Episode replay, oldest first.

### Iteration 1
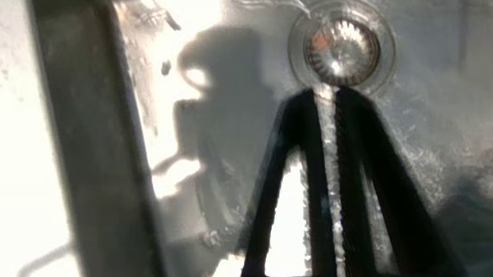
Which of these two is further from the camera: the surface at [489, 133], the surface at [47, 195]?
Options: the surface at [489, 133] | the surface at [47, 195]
the surface at [489, 133]
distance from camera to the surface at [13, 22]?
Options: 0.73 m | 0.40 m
0.40 m

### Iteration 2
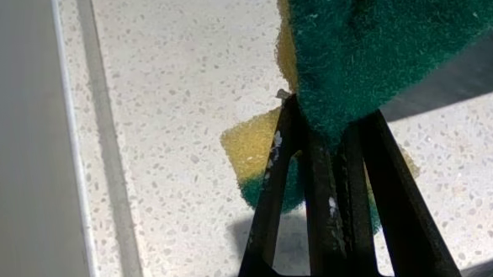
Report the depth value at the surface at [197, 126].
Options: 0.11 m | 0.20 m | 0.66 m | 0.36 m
0.36 m
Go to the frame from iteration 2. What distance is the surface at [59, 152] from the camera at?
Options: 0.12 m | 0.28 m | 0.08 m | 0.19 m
0.28 m
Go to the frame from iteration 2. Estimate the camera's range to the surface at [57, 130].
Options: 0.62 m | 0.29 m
0.29 m
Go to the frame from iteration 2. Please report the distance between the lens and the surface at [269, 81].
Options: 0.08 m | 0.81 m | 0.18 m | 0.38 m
0.38 m
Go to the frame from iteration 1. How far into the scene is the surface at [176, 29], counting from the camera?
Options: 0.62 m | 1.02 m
0.62 m
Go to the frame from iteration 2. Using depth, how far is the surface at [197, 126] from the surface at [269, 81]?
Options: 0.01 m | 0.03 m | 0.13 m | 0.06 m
0.06 m
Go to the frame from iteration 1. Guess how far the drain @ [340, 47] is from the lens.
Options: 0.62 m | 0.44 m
0.62 m
